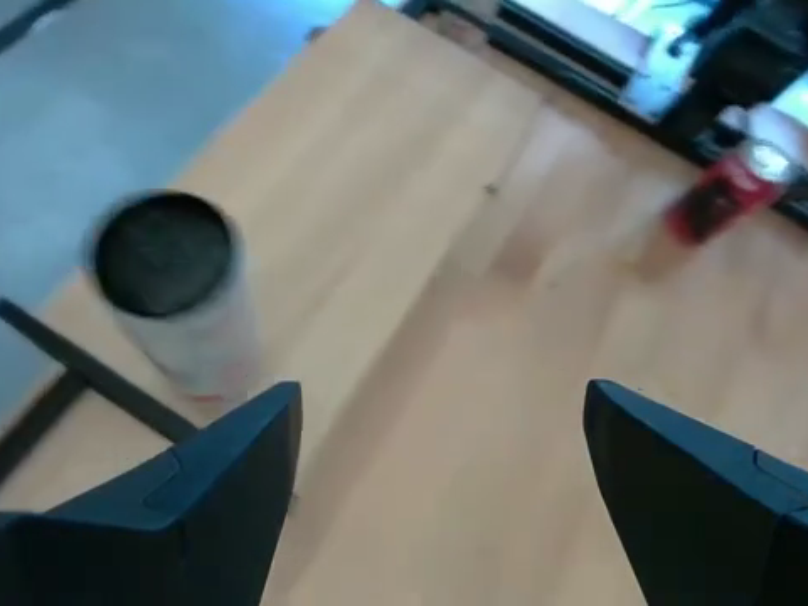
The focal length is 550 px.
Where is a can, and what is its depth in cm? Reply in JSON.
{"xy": [743, 184], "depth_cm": 53.6}
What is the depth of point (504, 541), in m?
0.47
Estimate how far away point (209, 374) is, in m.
0.29
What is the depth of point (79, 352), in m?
0.33
